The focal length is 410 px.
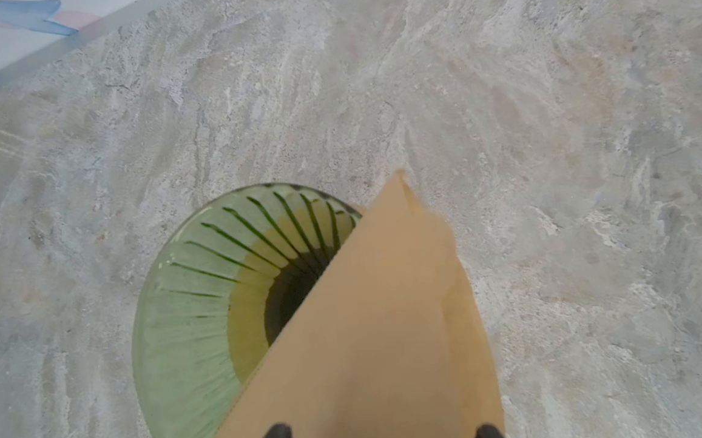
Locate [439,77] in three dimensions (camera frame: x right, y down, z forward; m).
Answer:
(0.074, -0.108, 0.327)

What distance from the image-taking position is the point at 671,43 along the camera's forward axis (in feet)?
0.918

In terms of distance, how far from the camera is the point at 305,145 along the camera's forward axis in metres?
0.350

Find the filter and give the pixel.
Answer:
(381,343)

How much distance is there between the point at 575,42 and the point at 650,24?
0.178 feet

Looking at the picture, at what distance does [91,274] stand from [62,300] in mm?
35

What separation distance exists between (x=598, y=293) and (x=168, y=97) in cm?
39.7

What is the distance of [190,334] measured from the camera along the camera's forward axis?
15.9cm

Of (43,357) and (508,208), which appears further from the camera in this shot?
(43,357)

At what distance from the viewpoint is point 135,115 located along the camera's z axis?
0.408 m

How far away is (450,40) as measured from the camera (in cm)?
33.1

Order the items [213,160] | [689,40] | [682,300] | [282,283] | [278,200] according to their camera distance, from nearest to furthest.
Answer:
[278,200] < [282,283] < [682,300] < [689,40] < [213,160]

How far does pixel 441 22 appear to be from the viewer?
1.104 feet

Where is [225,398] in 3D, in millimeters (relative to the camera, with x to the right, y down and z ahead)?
(-47, 64, 162)

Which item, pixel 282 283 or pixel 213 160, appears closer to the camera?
pixel 282 283

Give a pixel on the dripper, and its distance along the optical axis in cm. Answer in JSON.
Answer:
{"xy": [185, 318], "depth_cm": 15.9}

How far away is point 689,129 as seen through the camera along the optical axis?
0.874 ft

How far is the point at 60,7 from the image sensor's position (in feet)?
1.469

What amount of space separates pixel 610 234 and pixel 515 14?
180 mm
